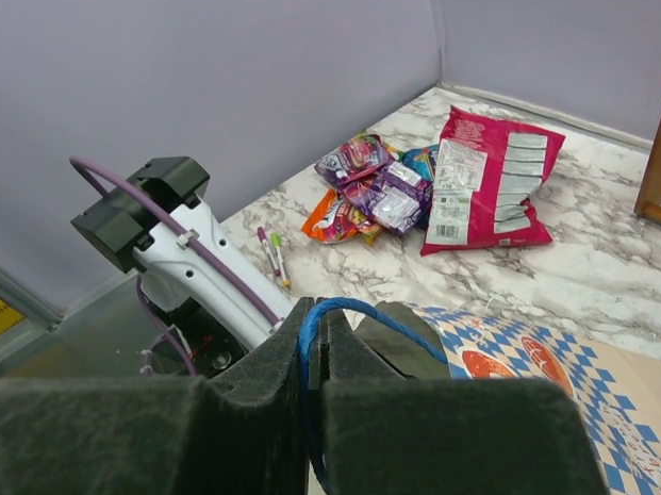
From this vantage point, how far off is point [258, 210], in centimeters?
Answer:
Its depth is about 89.5 centimeters.
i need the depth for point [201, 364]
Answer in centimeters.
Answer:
Roughly 64.6 centimeters from the viewpoint.
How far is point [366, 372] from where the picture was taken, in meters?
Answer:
It's about 0.080 meters away.
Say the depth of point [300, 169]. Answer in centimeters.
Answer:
Looks like 98.5 centimeters.
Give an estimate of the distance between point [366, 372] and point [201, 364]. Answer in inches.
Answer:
Best guess: 24.5 inches.
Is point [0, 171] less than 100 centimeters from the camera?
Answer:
yes
